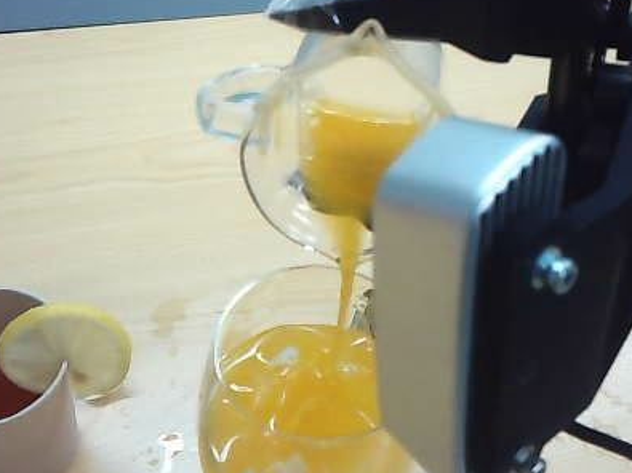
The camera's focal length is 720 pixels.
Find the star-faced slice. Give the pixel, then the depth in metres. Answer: I don't see the star-faced slice anywhere in the frame.
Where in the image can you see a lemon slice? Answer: [64, 345]
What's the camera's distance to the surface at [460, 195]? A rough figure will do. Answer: It's roughly 0.11 m from the lens.
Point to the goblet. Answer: [304, 400]
